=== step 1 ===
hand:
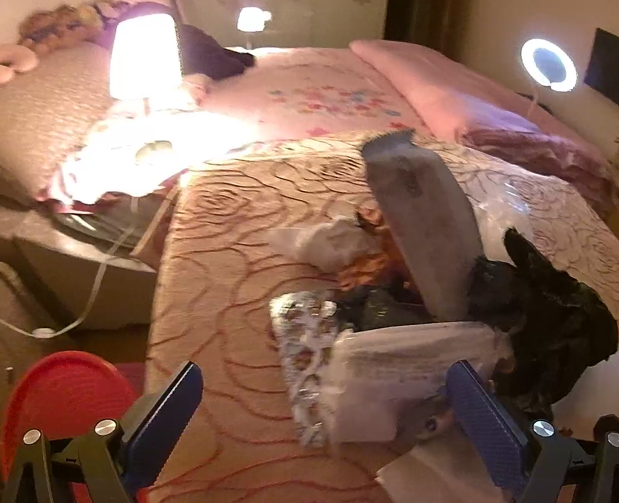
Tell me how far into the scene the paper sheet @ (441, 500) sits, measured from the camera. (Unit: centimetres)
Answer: 10.1 cm
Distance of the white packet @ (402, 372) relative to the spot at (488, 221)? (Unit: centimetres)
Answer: 13.4 cm
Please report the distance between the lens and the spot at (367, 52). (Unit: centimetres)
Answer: 147.1 cm
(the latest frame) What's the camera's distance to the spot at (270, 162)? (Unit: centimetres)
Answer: 32.0 cm
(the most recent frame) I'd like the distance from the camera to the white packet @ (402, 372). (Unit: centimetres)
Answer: 10.8 cm
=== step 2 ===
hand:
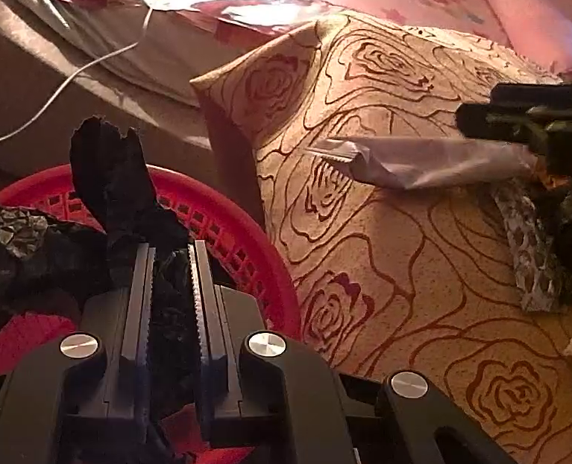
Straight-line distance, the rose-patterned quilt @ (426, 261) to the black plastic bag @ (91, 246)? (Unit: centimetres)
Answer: 17.2 cm
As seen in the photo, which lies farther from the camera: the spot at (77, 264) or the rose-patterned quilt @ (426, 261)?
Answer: the rose-patterned quilt @ (426, 261)
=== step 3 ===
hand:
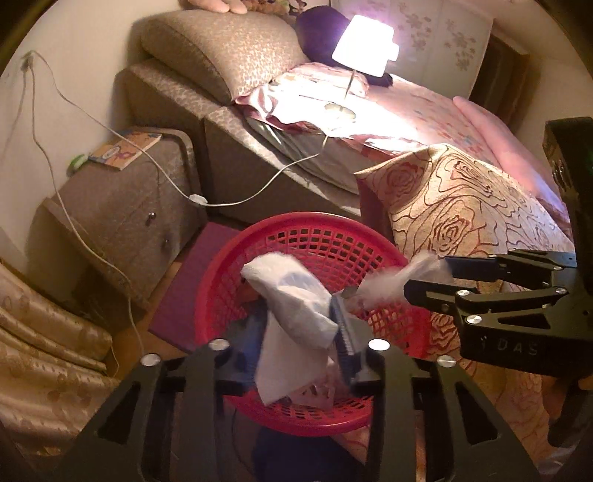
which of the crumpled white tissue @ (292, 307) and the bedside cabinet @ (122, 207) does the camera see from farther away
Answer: the bedside cabinet
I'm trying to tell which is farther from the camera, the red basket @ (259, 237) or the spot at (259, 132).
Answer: the spot at (259, 132)
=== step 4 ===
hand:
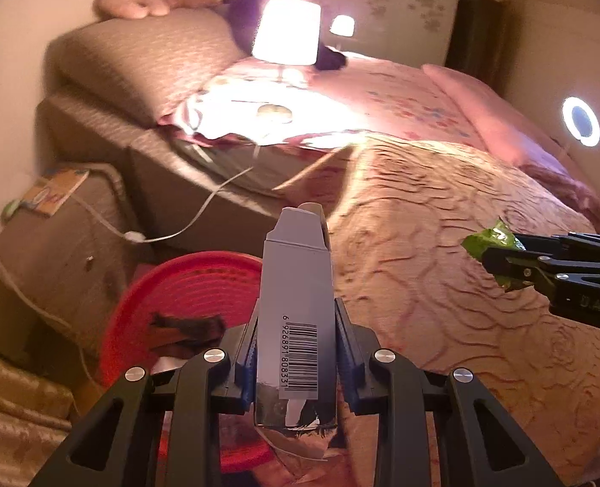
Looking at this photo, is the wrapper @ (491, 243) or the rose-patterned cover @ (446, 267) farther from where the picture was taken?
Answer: the rose-patterned cover
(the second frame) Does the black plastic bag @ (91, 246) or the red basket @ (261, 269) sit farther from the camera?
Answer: the red basket
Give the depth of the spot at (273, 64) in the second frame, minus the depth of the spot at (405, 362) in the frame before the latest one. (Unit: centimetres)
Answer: 36.0 cm
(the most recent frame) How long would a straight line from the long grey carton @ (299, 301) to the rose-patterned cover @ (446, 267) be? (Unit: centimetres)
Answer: 15.3 cm
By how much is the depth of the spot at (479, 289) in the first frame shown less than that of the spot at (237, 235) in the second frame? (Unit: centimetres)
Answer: 17.6 cm
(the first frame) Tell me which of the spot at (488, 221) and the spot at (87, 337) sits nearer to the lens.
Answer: the spot at (488, 221)
